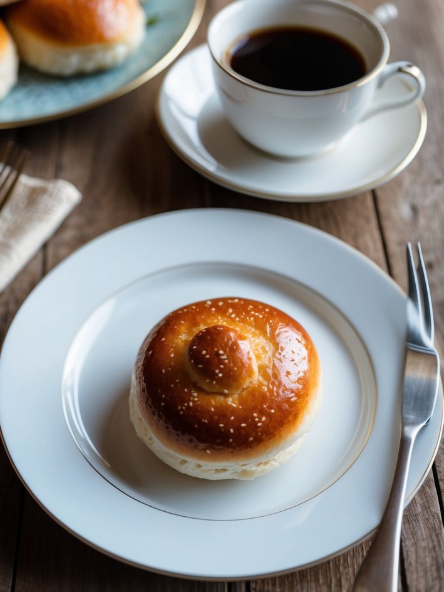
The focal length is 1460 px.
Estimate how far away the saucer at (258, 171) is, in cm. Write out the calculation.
Endpoints: (157, 95), (413, 160)
Real size ≈ 15.4 cm
Apparent size = sqrt((413 - 157)^2 + (160 - 95)^2) = 264 px
Distance = focal length * real size / apparent size = 1460 * 15.4 / 264 = 85.2 cm
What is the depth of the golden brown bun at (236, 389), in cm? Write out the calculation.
Endpoints: (130, 389), (320, 389)
Real size ≈ 9.4 cm
Apparent size = 320 - 130 = 190 px
Distance = focal length * real size / apparent size = 1460 * 9.4 / 190 = 72.2 cm
